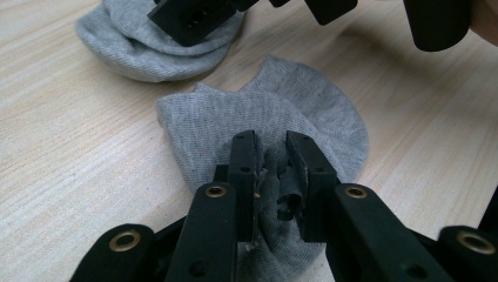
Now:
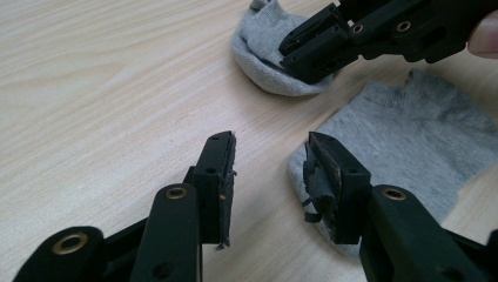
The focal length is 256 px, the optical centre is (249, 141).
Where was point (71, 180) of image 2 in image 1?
out of view
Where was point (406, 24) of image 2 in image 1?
moved
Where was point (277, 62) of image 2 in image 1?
[140, 41]
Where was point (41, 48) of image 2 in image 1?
out of view
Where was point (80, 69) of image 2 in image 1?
out of view
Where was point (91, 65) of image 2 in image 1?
out of view
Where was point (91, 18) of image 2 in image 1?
out of view
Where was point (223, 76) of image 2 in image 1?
[80, 63]
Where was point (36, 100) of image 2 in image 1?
out of view
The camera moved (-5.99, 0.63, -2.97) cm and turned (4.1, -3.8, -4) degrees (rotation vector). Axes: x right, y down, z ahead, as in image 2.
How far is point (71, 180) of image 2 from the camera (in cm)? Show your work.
Match in image 1: out of view, so can't triangulate
Depth: about 12.7 cm
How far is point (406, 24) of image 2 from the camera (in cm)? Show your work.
Match in image 1: it moved, so can't triangulate
Depth: about 11.7 cm
